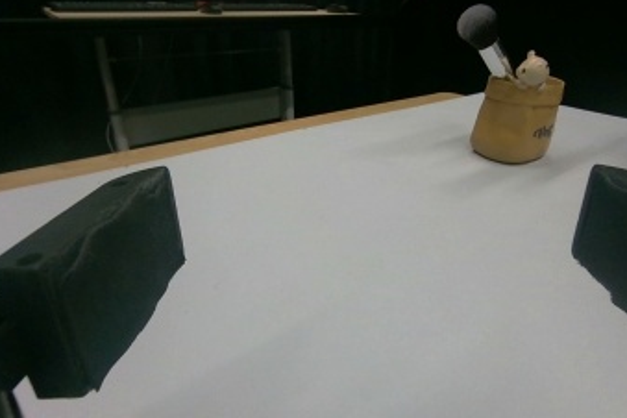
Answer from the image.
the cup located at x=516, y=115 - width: 0.07 m.
